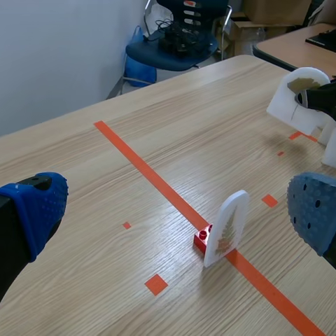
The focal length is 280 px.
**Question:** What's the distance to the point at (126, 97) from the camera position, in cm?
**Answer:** 60.8

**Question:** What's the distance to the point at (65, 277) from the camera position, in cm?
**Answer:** 31.5

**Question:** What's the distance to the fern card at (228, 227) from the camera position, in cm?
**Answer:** 30.0

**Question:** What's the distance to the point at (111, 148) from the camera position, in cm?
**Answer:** 48.6

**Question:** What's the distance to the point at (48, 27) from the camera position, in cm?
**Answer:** 101.5

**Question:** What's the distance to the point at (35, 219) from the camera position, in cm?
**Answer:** 9.1

